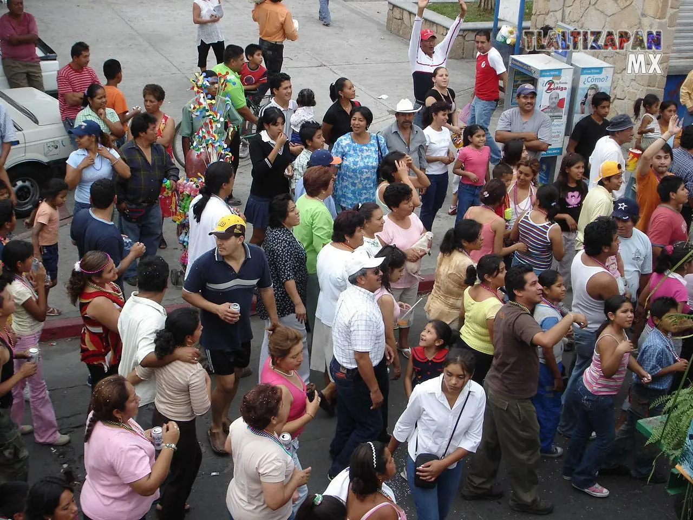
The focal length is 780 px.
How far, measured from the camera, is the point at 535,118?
9.06 m

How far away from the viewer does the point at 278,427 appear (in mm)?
4461

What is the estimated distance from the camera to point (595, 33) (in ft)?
41.2

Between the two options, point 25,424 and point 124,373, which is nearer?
point 124,373

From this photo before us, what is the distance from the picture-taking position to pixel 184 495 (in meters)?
5.20

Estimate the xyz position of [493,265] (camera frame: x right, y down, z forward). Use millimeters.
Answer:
(1084, 38, 5723)

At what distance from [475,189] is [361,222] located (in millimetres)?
3187

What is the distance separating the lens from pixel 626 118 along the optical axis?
320 inches

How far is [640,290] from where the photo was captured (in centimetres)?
734

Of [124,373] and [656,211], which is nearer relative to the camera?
[124,373]

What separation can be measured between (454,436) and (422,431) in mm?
205

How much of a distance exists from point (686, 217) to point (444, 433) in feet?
17.3

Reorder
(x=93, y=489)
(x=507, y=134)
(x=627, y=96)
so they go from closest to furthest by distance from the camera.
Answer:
1. (x=93, y=489)
2. (x=507, y=134)
3. (x=627, y=96)

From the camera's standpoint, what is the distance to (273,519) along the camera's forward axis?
4.41 m

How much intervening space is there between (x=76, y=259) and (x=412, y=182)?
3857mm

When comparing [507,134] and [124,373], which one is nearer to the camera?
[124,373]

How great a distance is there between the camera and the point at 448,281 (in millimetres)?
6414

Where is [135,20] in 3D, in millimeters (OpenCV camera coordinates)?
(-4562, -5157, 16750)

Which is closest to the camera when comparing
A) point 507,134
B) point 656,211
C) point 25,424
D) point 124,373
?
point 124,373

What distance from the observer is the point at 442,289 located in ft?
21.4

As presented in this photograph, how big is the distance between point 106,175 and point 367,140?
2.57 meters

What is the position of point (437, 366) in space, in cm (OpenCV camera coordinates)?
(65, 76, 551)

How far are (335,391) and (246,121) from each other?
5.72 metres
